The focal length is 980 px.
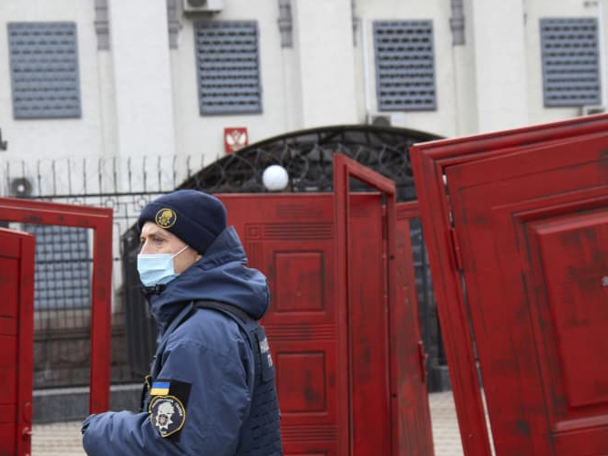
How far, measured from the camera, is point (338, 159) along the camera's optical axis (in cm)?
481

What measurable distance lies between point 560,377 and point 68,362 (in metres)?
11.7

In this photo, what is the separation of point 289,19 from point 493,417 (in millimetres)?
15551

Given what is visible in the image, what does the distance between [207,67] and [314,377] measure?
1271 centimetres

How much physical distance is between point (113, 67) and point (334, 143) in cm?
522

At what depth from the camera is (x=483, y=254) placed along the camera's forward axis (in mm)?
3259

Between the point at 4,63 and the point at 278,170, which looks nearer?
the point at 278,170

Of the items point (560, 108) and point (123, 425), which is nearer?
point (123, 425)

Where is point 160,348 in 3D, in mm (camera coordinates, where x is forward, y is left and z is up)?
(2933, 429, -362)

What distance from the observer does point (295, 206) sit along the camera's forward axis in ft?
19.3

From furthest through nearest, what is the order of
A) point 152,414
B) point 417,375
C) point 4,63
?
point 4,63 > point 417,375 > point 152,414

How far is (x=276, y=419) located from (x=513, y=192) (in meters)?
1.06

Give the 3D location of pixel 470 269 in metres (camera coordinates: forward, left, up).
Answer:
(3.27, -0.55, -0.14)

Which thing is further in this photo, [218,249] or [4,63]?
[4,63]

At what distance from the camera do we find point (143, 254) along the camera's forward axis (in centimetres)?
312

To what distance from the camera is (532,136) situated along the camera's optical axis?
330 cm

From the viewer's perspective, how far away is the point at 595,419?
3.22m

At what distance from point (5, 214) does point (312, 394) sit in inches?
96.3

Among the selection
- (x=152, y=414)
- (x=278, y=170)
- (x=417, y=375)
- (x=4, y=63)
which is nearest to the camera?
(x=152, y=414)

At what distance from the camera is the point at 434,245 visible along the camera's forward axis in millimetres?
3324

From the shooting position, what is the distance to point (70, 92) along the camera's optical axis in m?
17.2

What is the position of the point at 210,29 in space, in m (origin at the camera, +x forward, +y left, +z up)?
(17.83, 1.71, 3.60)

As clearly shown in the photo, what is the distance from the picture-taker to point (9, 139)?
16907mm
